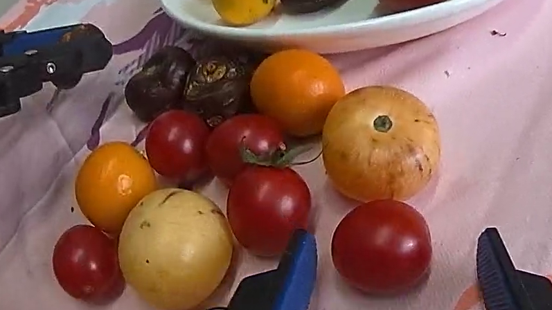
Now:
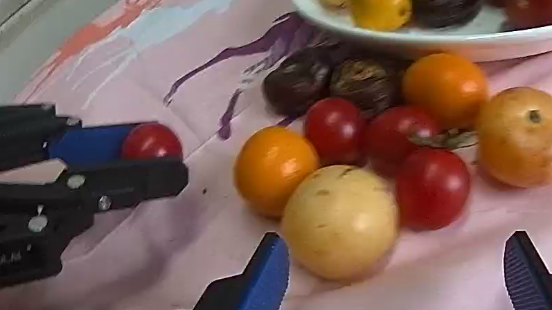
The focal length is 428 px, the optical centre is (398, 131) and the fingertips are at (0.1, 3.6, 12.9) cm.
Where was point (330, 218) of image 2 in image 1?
[153, 253]
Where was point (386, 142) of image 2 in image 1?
[225, 157]
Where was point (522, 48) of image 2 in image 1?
[394, 34]
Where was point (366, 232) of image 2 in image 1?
[194, 265]
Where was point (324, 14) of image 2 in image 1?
[187, 6]
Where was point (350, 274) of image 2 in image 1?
[191, 307]
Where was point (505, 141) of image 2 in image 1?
[346, 155]
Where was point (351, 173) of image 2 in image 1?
[173, 199]
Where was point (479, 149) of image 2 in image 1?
[323, 162]
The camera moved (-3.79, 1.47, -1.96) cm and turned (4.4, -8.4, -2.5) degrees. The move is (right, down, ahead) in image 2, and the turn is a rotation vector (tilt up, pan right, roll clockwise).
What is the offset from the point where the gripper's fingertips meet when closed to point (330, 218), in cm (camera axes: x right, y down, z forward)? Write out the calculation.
Match in image 1: (153, 253)
Lens distortion: too large to triangulate
Depth by eye ~ 14.1 cm
Right of the camera = (x - centre x) * depth / focal length = (330 - 398) * 14.1 / 428 = -2.2 cm
Down from the camera = (y - centre y) * depth / focal length = (218 - 131) * 14.1 / 428 = 2.9 cm
From the fingertips = (right, down, depth) - fingertips = (-2.2, 2.9, 14.1) - (0.1, 3.6, 12.9) = (-2.3, -0.7, 1.2) cm
Between the fingers? maybe
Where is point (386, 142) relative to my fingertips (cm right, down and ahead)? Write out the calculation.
Match in image 1: (225, 157)
Lens distortion: too large to triangulate
Depth by eye ~ 17.6 cm
Right of the camera = (x - centre x) * depth / focal length = (386 - 398) * 17.6 / 428 = -0.5 cm
Down from the camera = (y - centre y) * depth / focal length = (142 - 131) * 17.6 / 428 = 0.5 cm
From the fingertips = (right, down, depth) - fingertips = (-0.5, 0.5, 17.6) - (0.1, 3.6, 12.9) = (-0.6, -3.1, 4.7) cm
Between the fingers? no
